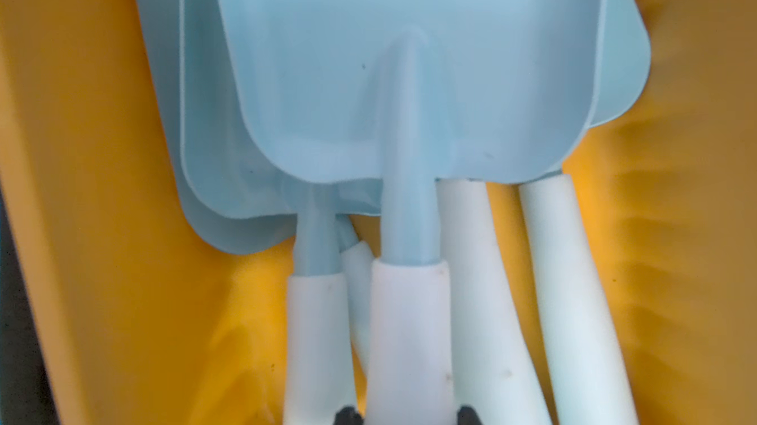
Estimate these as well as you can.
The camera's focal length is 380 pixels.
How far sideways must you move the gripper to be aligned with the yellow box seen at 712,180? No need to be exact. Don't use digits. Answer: right: nine centimetres
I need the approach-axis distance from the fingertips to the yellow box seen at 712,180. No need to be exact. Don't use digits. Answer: three centimetres
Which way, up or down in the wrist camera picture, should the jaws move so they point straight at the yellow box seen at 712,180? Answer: up
